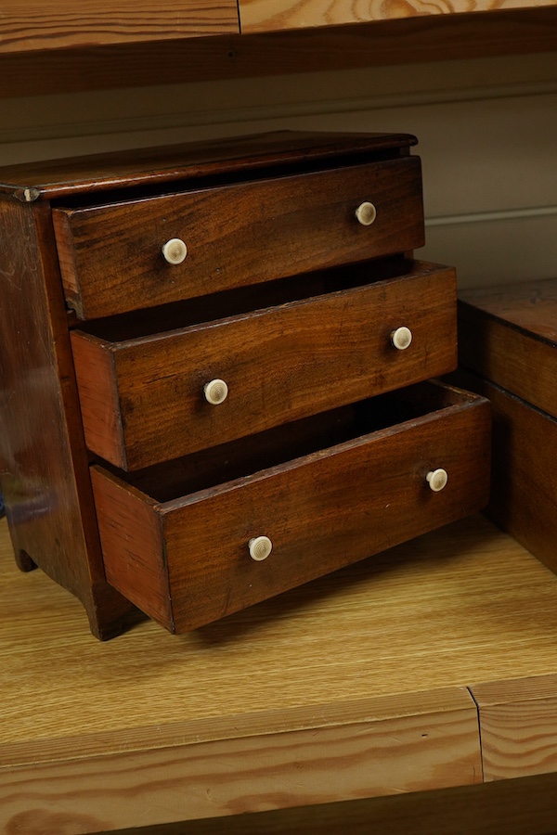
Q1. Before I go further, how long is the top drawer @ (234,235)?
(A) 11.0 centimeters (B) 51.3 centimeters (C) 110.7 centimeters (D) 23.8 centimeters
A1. D

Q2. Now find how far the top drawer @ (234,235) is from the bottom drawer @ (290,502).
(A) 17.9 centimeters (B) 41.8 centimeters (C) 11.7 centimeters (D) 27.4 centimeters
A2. A

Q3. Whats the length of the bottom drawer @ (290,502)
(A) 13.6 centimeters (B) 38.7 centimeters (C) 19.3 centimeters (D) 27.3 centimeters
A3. D

